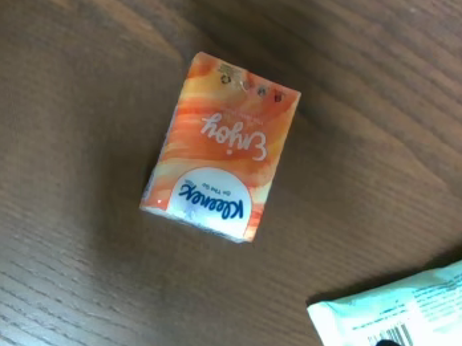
Sliding the barcode over to the small orange tissue pack would move it in the image in this vertical direction: up.
The side of the image the small orange tissue pack must move toward to reach the barcode is the right.
